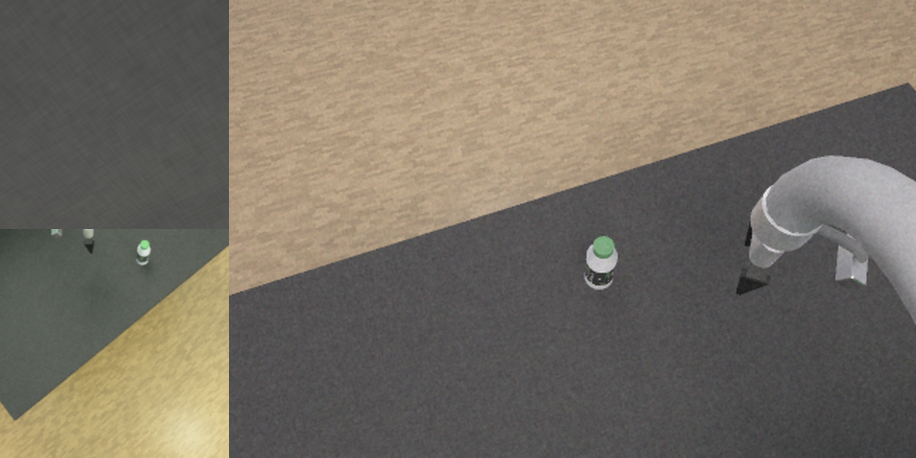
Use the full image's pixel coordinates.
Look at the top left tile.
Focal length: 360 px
- Given point (137, 160) and point (160, 49), return the one closer to the camera. Answer in a sentence.
- Of point (137, 160) and point (160, 49), the one in front from the camera's view is point (160, 49).
- camera to point (123, 180) distance pls
Answer in a sentence.
- In this image, the depth of point (123, 180) is roughly 27.9 cm.
- Estimate the distance that separates point (214, 136) and point (2, 96). Answer in a sentence.
- The actual distance between point (214, 136) and point (2, 96) is close to 14.8 cm.
- Can you estimate how far point (123, 180) is from point (137, 160)? Answer in a sentence.
- Point (123, 180) lies at a distance from point (137, 160) of about 2.0 cm.
